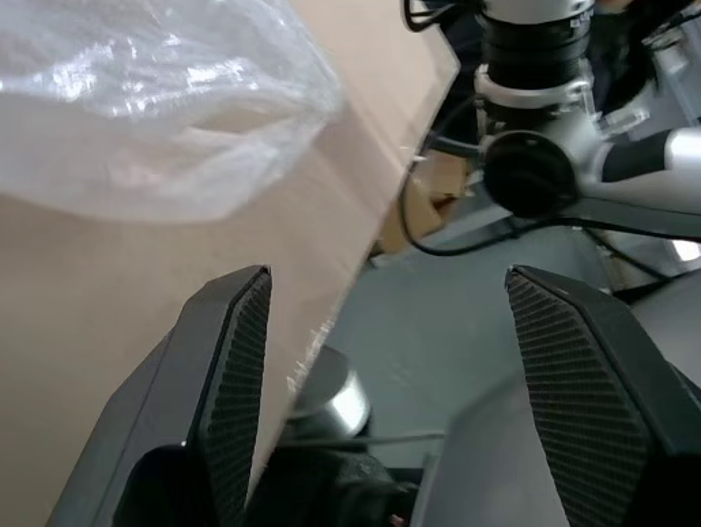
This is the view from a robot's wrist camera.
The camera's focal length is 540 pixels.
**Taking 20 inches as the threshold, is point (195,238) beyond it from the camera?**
No.

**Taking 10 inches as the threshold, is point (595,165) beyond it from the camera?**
Yes.

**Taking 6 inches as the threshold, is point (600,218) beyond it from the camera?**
Yes.

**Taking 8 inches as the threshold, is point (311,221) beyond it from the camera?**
Yes.

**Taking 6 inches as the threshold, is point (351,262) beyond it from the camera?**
Yes.

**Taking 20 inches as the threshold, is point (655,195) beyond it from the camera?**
No.

